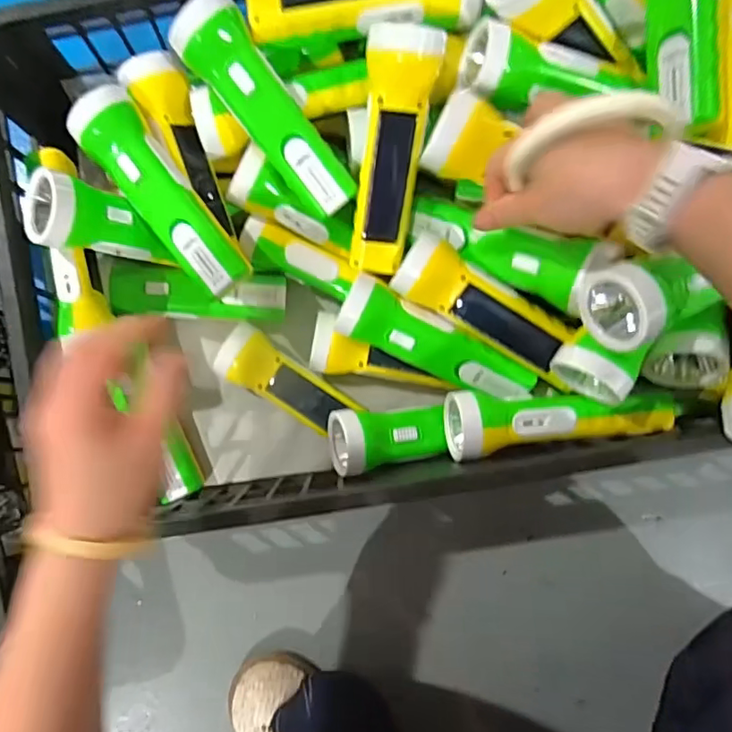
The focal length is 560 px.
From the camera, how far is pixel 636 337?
14.54 inches

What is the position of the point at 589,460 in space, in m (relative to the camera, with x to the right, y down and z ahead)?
(0.155, 0.068, 0.409)

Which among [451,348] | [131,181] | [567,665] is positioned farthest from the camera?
[567,665]

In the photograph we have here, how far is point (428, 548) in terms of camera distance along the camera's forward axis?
1.757 feet

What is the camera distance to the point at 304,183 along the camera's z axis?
44.1 centimetres

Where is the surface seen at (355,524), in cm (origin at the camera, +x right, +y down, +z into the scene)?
(-1.3, 16.4, 56.5)

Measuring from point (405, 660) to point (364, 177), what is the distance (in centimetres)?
43.0

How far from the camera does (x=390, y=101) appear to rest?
42.0 centimetres

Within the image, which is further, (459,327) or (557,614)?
(557,614)

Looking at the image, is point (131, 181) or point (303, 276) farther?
point (303, 276)

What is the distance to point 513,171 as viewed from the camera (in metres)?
0.379

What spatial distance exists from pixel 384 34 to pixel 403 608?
47.4 centimetres

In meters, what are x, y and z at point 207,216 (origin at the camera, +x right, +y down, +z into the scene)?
(-0.124, -0.113, 0.432)

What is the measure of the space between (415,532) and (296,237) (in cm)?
29.5

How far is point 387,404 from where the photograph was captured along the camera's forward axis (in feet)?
1.743

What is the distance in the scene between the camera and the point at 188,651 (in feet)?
1.681

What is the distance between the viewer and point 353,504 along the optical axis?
15.62 inches

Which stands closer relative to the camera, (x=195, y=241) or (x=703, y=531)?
(x=195, y=241)

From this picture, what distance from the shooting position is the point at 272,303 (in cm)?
50.7

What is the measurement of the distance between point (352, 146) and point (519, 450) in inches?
11.01

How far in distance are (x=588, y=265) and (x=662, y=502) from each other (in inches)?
10.59

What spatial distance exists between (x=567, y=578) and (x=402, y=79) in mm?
446

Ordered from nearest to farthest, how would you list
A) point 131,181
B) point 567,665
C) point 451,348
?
point 131,181, point 451,348, point 567,665
